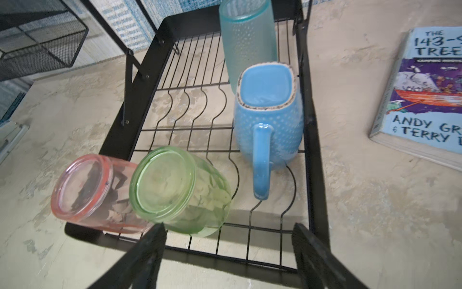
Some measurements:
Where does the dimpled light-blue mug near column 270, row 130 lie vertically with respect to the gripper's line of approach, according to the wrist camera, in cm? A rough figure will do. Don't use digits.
three centimetres up
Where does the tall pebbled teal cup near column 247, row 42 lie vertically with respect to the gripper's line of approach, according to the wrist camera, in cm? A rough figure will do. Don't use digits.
ten centimetres up
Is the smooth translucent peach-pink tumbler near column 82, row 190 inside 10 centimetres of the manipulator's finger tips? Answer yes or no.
no
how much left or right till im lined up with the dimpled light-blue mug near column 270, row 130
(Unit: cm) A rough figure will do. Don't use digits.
three centimetres to the right
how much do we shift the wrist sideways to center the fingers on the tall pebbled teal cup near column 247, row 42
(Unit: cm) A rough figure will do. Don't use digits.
two centimetres to the right
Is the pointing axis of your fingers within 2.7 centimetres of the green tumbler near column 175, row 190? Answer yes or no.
no
